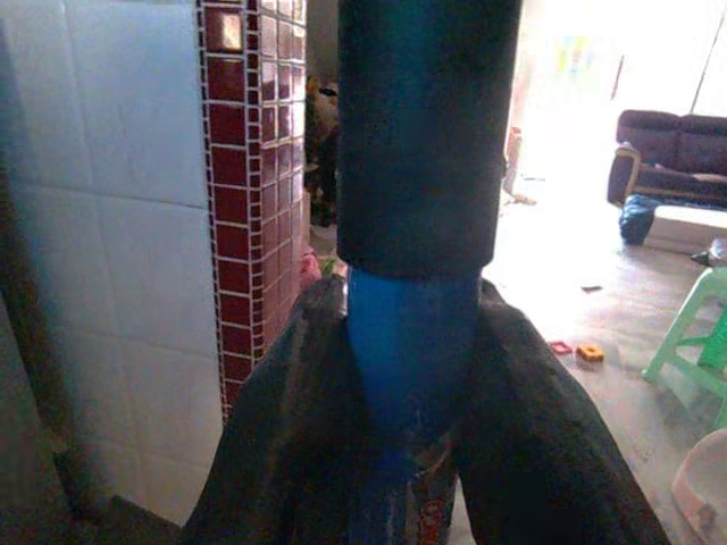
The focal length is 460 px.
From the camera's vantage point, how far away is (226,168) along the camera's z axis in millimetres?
545

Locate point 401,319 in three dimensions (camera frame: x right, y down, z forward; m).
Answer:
(0.005, 0.007, 0.064)

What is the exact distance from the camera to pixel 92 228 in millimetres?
632

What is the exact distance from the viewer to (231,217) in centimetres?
56.5

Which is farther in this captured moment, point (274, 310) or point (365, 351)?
point (274, 310)

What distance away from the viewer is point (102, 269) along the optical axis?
65.3 cm

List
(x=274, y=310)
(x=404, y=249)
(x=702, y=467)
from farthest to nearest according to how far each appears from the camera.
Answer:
(x=702, y=467)
(x=274, y=310)
(x=404, y=249)

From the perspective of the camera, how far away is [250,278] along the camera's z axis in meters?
0.587

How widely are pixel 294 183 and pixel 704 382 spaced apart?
51.07 inches

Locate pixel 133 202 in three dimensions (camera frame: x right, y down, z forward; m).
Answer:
(-0.304, -0.083, 0.601)

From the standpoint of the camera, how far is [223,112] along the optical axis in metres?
0.522

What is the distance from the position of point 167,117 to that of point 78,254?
26.0 cm

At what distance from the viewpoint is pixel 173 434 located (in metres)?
0.743

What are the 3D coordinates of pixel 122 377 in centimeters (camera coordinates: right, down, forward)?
(-38.4, 17.6, 72.4)

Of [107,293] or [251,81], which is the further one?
[107,293]

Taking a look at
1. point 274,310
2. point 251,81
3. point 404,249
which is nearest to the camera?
point 404,249

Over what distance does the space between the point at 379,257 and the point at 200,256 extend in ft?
1.909

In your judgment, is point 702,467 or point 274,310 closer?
point 274,310

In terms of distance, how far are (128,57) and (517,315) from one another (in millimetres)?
602

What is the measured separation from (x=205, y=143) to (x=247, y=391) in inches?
20.97

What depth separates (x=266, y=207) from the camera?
0.574m

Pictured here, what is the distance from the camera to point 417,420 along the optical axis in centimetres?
7.1

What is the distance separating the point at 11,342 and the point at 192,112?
1.330ft
